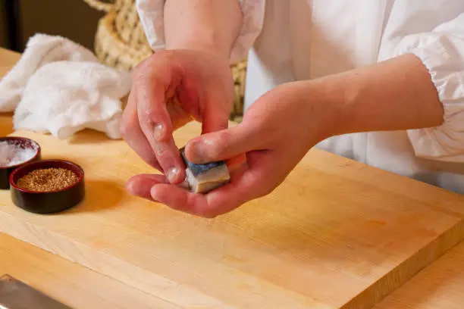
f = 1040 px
Where along the depth axis is the spot at pixel (140,248), counting from the camera (mm)? No need to be exact.
roughly 944 millimetres

Going by depth from the camera, is the spot at pixel (202,151) the nearer one relative to the spot at pixel (460,182)? Write 1 for yes and 0 for no.
1

I want to know how far the small black bowl @ (47,197) is from the camera. In mm, please. No need to be exact.
roughly 981 millimetres

